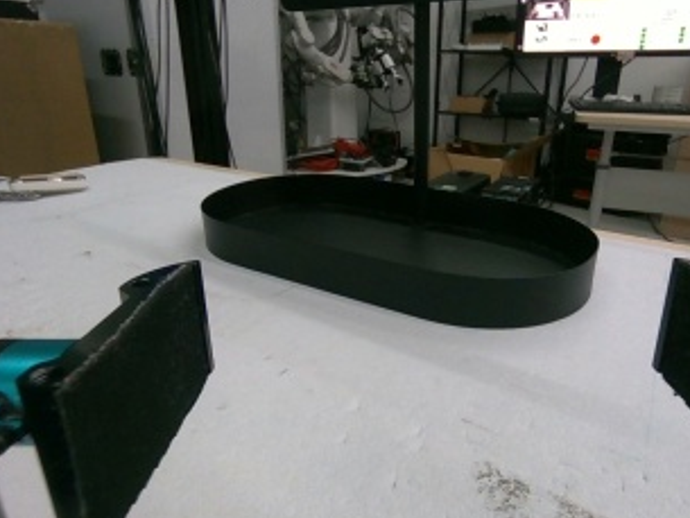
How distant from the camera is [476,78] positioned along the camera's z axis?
3.139 m

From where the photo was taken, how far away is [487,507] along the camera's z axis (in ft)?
0.509

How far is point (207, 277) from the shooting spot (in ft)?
1.080

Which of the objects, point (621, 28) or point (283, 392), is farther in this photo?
point (621, 28)

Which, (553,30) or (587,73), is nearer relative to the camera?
(553,30)

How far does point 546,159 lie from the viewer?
2714mm

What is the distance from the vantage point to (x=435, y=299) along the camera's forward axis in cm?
26.2

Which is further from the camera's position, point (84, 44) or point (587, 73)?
point (587, 73)

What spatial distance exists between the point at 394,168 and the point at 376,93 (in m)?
0.613

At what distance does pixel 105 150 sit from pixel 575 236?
249.7cm

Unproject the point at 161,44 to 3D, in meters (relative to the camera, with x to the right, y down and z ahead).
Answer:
(-0.578, -0.683, 1.605)

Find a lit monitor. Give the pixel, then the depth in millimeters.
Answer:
(632, 19), 1396 millimeters

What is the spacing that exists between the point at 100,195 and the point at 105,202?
0.104 ft

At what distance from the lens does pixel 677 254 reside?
0.346 m

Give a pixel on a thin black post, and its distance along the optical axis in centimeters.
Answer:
[421, 93], 36.6 centimeters

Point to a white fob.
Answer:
(19,186)

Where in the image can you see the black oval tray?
[399, 256]

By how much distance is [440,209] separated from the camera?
15.99 inches

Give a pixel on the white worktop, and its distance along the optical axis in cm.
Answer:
[354, 408], 20.3 cm

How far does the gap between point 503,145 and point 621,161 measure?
2.439 ft

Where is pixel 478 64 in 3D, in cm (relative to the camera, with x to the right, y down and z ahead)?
(86.1, -124.8, 310.2)

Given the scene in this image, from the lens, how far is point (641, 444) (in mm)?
176
